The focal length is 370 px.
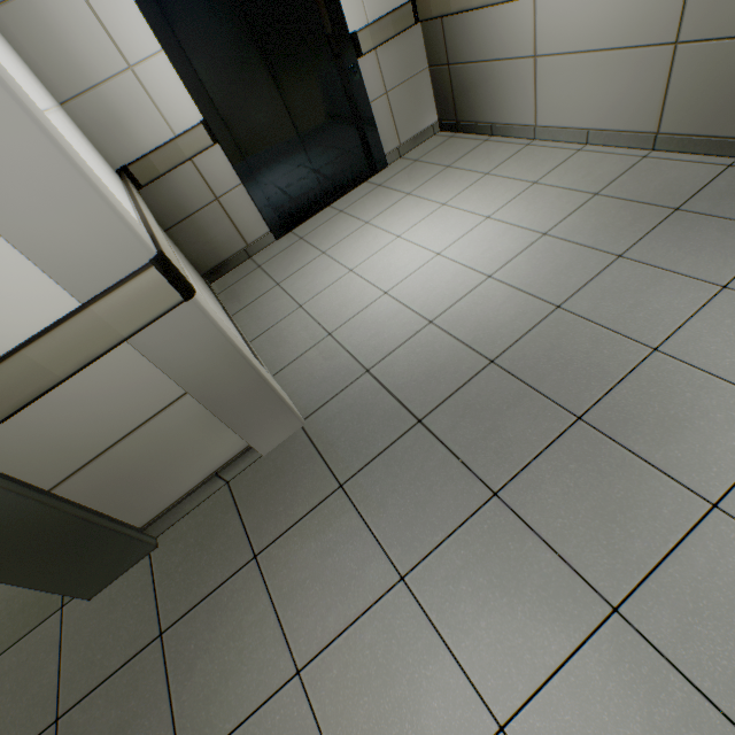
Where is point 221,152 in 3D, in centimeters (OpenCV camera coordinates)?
(-127, -187, 320)

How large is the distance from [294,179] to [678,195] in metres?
3.15

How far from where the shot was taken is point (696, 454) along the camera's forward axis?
136cm

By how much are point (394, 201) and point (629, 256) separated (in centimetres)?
209

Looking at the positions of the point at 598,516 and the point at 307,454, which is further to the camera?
the point at 307,454

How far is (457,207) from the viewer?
9.93ft

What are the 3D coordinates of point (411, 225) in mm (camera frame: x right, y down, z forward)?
(372, -1192, 3090)

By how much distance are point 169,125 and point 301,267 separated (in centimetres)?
147

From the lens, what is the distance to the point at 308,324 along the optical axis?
8.87 ft

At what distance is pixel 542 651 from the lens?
3.84ft

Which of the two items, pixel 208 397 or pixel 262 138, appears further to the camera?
pixel 262 138

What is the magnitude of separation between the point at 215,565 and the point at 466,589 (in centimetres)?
116

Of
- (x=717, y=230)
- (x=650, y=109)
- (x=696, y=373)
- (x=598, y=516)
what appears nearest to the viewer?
(x=598, y=516)

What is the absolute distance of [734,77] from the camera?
2.08m

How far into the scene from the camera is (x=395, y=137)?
3.96 m

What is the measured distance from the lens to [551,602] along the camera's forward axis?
1.24 metres

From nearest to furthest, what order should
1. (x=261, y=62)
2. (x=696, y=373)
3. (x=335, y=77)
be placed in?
(x=696, y=373)
(x=261, y=62)
(x=335, y=77)

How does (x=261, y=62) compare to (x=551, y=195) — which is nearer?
(x=551, y=195)

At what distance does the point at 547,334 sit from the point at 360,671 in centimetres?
170

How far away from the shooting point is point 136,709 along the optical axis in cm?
147

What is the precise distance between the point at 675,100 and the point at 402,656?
3.45 m

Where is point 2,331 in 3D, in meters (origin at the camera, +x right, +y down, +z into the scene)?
(-1.18, -0.12, 1.19)

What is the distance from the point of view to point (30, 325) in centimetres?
122
